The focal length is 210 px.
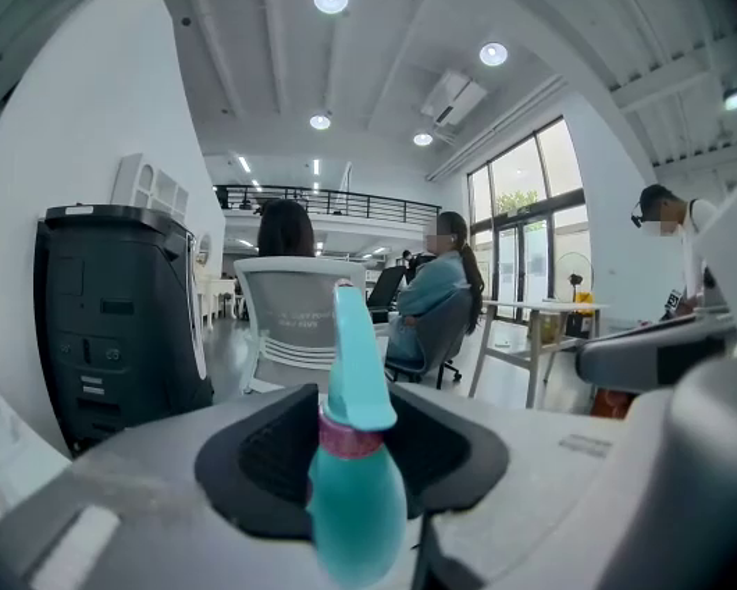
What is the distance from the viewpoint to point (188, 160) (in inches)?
72.07

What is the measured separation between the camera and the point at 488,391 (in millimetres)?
1498

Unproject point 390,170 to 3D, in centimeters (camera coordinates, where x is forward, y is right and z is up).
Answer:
(537.5, 67.8, 351.7)

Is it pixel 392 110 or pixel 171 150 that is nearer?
pixel 171 150

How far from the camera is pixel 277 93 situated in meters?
3.429

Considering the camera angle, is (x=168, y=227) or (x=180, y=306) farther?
(x=180, y=306)

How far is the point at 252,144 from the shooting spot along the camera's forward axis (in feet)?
13.910

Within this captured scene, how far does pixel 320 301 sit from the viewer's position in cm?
58.6

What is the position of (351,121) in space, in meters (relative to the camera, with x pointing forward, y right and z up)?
(4.420, -0.350, 4.503)

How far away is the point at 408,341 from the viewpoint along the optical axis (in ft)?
3.251

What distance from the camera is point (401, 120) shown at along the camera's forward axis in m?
4.234

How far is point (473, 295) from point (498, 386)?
1.138 m

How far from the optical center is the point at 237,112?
11.741 feet

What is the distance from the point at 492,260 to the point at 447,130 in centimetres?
343.9

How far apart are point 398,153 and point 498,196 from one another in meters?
2.869

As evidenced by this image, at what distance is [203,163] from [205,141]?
10.474 feet

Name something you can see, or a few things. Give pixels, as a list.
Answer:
- spray bottle (353, 501)

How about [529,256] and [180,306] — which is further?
[529,256]
